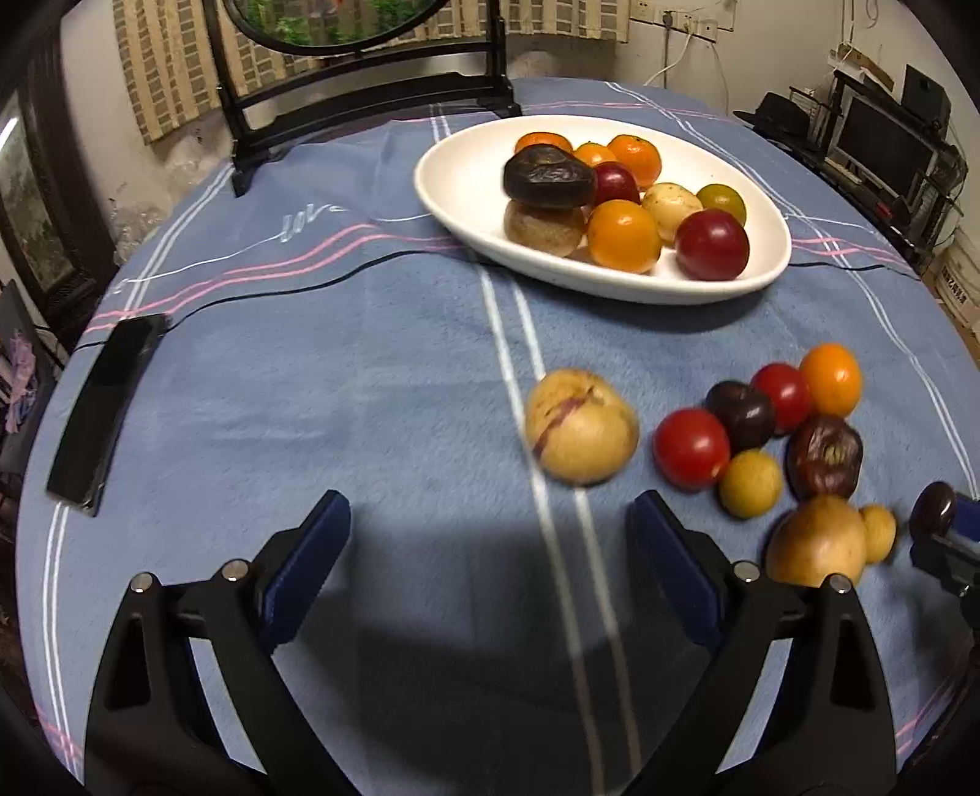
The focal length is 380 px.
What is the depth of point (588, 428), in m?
0.108
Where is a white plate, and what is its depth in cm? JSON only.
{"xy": [460, 175], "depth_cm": 23.6}
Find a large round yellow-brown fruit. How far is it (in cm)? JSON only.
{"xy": [583, 432], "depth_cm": 10.8}
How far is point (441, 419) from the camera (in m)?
0.145
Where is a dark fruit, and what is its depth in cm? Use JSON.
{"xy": [746, 413], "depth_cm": 11.4}
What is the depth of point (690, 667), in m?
0.086
